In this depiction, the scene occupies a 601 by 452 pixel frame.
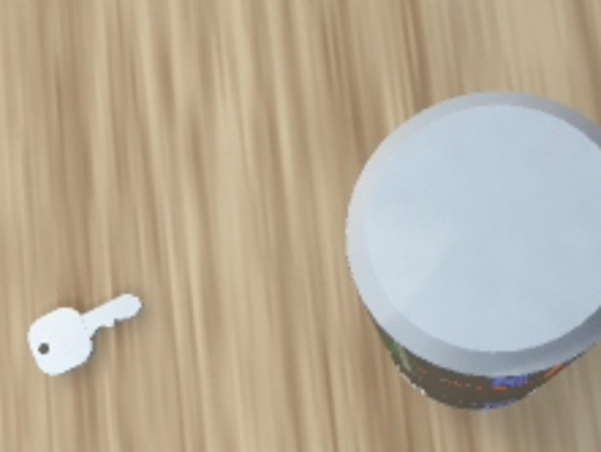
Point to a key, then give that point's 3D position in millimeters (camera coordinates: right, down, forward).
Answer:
(77, 333), at (-72, 35, 336)

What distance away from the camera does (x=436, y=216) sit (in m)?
0.197

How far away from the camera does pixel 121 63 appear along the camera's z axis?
35.8 cm

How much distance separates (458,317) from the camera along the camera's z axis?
0.632 feet

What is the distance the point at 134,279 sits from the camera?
0.342 metres

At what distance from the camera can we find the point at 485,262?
0.194 m

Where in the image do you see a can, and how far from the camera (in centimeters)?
(496,243), 19.5 centimeters

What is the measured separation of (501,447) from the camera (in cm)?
31.6

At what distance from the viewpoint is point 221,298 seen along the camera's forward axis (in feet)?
1.104
